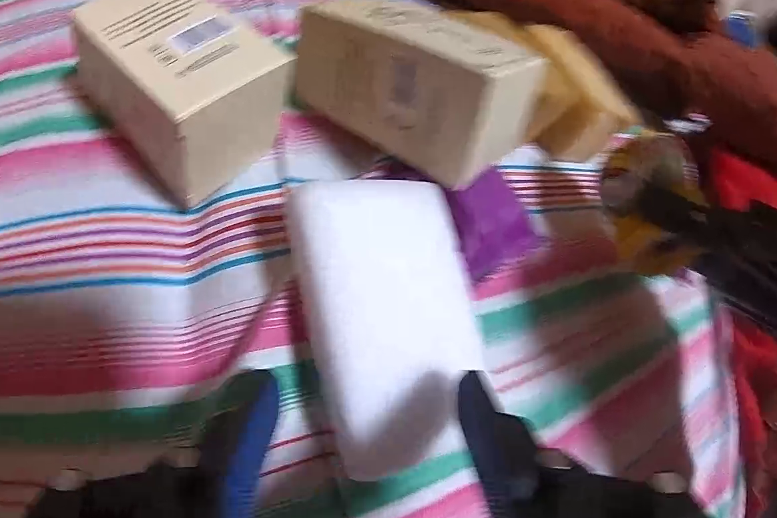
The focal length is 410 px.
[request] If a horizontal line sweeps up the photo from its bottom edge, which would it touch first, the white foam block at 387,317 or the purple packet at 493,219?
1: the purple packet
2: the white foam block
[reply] 2: the white foam block
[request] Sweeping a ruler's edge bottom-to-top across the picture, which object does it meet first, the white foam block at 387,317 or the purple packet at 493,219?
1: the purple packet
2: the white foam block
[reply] 2: the white foam block
